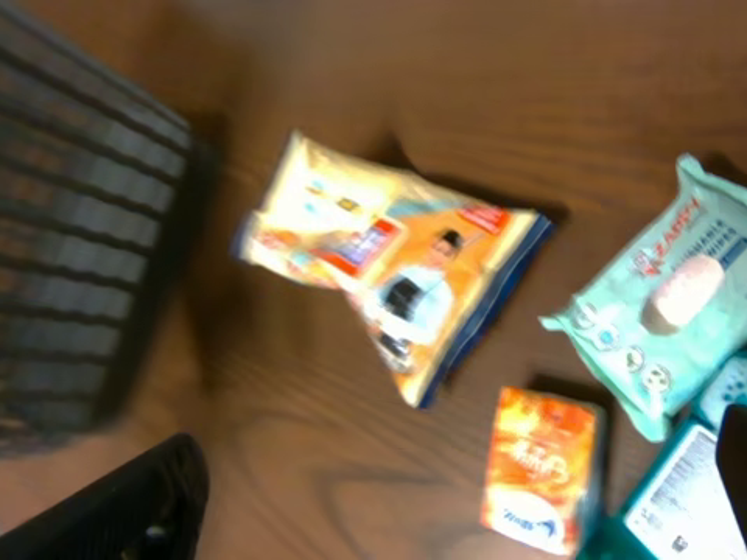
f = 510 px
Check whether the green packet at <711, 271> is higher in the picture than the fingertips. Yes
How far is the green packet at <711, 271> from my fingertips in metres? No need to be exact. 0.18 meters
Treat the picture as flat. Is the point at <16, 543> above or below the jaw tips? Below
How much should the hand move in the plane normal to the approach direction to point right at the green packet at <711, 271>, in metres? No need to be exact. Right 0.12 meters / down 0.02 meters
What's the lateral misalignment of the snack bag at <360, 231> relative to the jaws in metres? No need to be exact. Left 0.06 meters
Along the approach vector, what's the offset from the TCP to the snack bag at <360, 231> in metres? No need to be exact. 0.23 meters
